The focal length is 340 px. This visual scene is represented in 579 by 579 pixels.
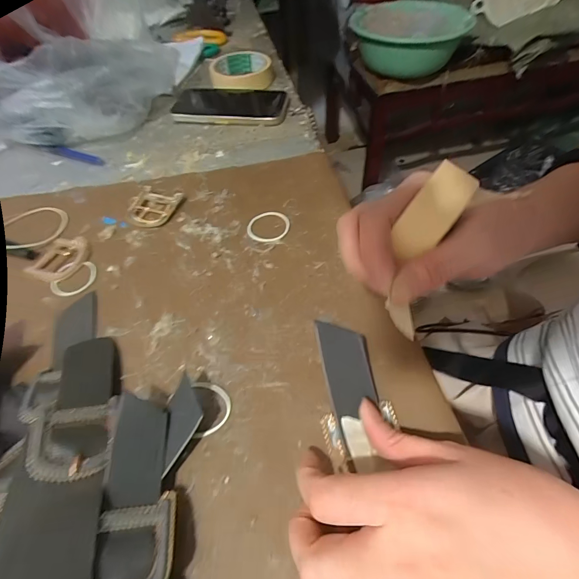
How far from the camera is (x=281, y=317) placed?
0.912 ft

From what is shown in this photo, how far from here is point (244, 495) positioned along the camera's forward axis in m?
0.206

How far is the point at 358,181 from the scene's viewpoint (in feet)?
5.389

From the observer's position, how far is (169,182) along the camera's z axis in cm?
39.1

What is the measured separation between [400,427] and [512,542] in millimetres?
83

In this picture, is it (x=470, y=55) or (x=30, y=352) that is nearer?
(x=30, y=352)

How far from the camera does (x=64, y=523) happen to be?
17.2 cm

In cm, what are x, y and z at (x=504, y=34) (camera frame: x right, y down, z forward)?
(56.7, -67.1, 90.3)

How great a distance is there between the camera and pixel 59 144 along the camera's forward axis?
444mm

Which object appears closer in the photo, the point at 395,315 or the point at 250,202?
the point at 395,315

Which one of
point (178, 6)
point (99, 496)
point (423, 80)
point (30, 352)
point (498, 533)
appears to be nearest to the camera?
point (498, 533)

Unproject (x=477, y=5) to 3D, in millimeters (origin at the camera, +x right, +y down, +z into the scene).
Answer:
(593, -896, 1080)

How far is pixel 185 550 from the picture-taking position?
0.190 m

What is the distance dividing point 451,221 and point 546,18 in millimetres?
1132

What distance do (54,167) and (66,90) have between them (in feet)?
0.327

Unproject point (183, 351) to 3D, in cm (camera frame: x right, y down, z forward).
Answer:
(-8.2, 4.8, 26.6)

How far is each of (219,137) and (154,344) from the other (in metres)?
0.300

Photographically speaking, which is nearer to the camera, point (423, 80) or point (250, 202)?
point (250, 202)

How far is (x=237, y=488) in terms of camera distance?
0.685 ft

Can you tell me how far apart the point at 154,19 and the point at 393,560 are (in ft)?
3.156

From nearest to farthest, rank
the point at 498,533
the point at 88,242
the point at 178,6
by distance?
1. the point at 498,533
2. the point at 88,242
3. the point at 178,6

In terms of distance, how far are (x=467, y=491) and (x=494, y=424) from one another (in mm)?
214

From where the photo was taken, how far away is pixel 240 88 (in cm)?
49.8
